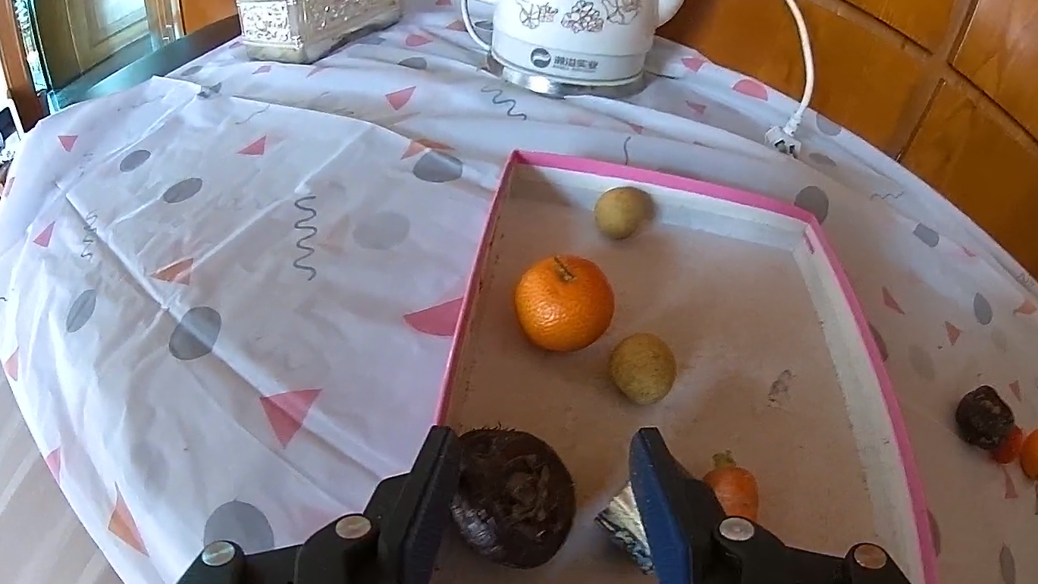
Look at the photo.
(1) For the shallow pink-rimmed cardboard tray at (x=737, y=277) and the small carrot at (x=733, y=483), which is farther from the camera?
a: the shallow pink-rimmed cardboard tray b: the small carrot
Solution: a
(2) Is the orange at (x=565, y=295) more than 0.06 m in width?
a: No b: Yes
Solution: a
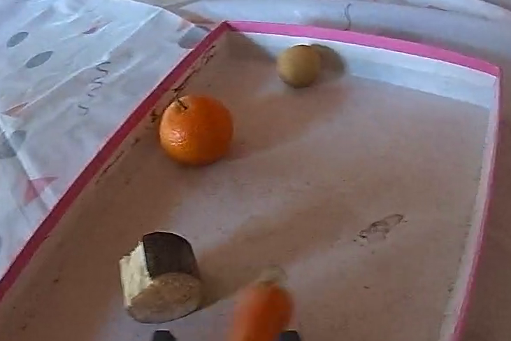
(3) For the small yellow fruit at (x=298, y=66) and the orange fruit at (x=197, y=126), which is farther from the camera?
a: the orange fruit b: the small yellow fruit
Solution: b
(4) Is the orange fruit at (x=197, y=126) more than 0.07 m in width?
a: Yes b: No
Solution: b
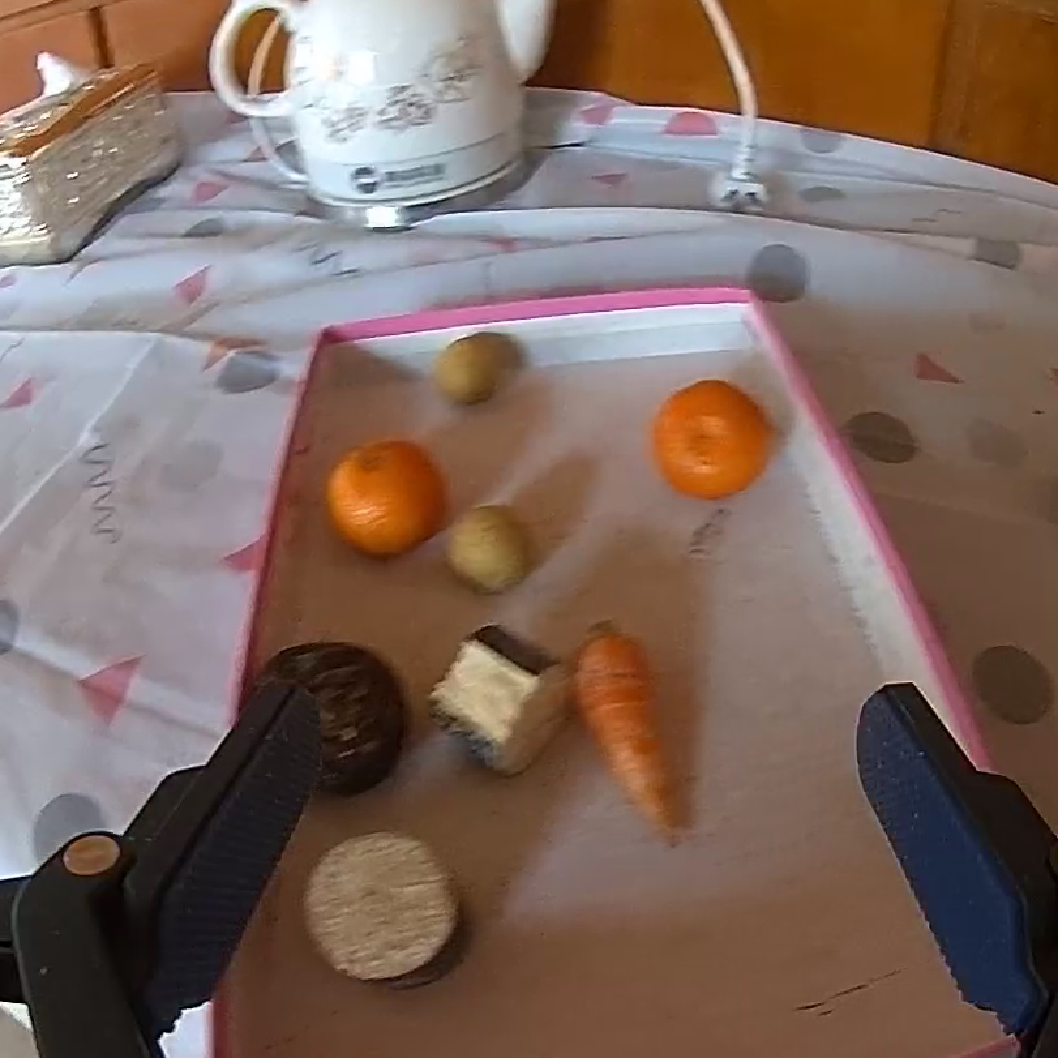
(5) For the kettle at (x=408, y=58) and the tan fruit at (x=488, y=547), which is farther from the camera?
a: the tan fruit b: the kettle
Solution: b
